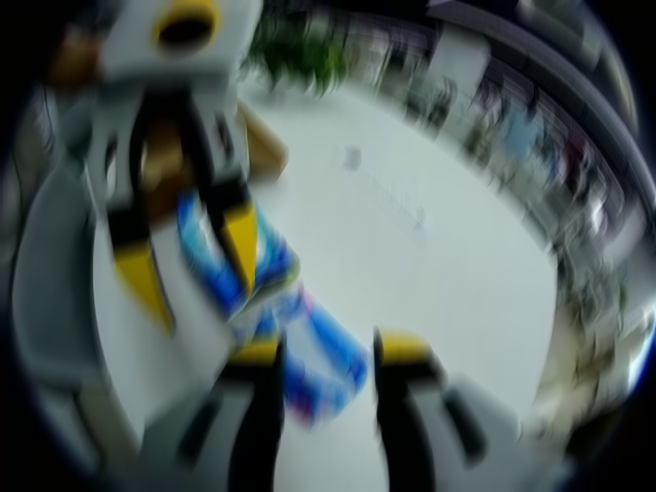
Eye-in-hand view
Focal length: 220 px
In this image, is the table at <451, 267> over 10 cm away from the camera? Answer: yes
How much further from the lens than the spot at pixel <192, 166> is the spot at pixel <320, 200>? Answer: approximately 28.0 cm
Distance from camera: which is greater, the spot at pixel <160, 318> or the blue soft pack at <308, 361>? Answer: the blue soft pack at <308, 361>
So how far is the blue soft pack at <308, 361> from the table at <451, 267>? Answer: approximately 30.7 cm
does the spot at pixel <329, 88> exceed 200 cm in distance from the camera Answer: no
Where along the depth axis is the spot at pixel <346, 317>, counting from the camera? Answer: approximately 26.4 cm
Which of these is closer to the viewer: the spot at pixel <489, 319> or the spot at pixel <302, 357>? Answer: the spot at pixel <302, 357>
